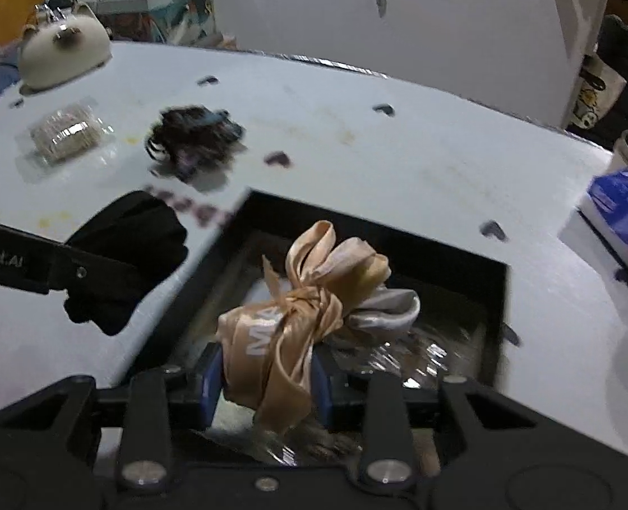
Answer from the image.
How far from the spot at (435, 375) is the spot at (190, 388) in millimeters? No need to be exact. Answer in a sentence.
Taking depth into account, the spot at (190, 388) and the spot at (435, 375) are 217 mm apart.

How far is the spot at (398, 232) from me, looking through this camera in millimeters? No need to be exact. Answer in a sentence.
The spot at (398, 232) sits 287 mm from the camera.

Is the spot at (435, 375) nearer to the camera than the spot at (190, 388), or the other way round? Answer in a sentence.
Between the spot at (190, 388) and the spot at (435, 375), the one more in the foreground is the spot at (190, 388).

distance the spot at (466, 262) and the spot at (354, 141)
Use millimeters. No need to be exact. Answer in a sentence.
Measured in 3D, the distance from the spot at (466, 262) to the spot at (354, 141) is 241 mm.

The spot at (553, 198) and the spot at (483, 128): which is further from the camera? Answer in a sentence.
Measured from the camera, the farther of the spot at (553, 198) and the spot at (483, 128) is the spot at (483, 128).

